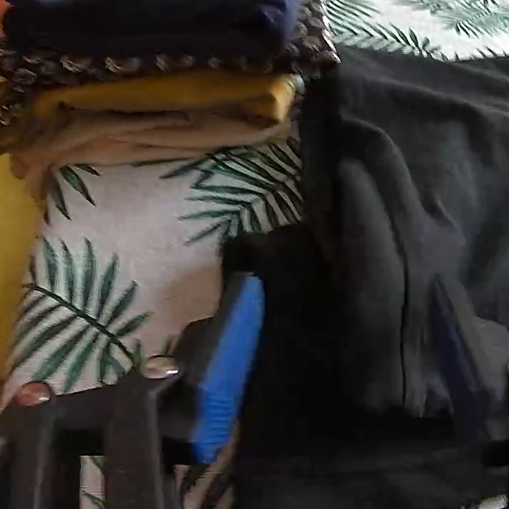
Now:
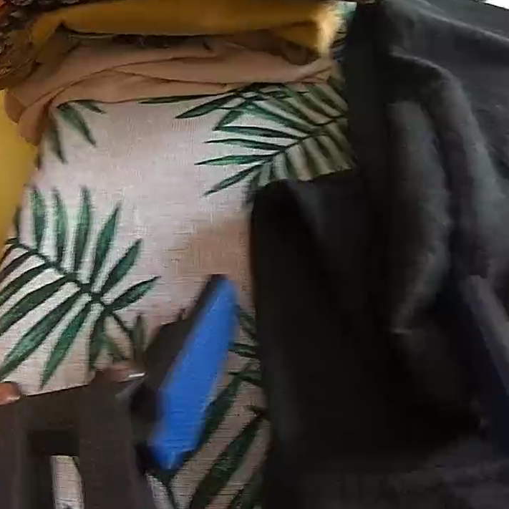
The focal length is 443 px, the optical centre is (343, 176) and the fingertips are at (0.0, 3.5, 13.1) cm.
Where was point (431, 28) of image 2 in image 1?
[373, 92]
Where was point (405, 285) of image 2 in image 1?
[355, 312]
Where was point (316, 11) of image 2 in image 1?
[272, 85]
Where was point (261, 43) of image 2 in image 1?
[228, 112]
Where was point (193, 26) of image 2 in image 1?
[170, 102]
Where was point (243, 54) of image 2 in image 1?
[214, 121]
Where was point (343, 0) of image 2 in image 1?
[295, 74]
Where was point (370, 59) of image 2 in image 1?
[320, 125]
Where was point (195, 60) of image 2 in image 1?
[173, 128]
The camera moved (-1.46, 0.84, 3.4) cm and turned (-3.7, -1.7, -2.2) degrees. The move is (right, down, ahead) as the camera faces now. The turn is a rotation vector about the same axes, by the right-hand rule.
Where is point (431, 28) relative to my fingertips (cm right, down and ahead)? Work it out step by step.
Match in image 1: (373, 92)
Lens distortion: too large to triangulate
Depth ≈ 18.0 cm
Right of the camera ≈ 3.8 cm
Down from the camera ≈ -6.3 cm
From the fingertips = (right, down, depth) - fingertips = (3.8, -6.3, 18.0) - (0.0, 3.5, 13.1) = (3.8, -9.8, 4.9) cm
Between the fingers? no
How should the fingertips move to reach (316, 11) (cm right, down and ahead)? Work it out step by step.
Match in image 1: (272, 85)
Lens distortion: too large to triangulate
Depth ≈ 16.1 cm
Right of the camera ≈ -1.1 cm
Down from the camera ≈ -6.3 cm
From the fingertips = (right, down, depth) - fingertips = (-1.1, -6.3, 16.1) - (0.0, 3.5, 13.1) = (-1.1, -9.8, 3.0) cm
Between the fingers? no
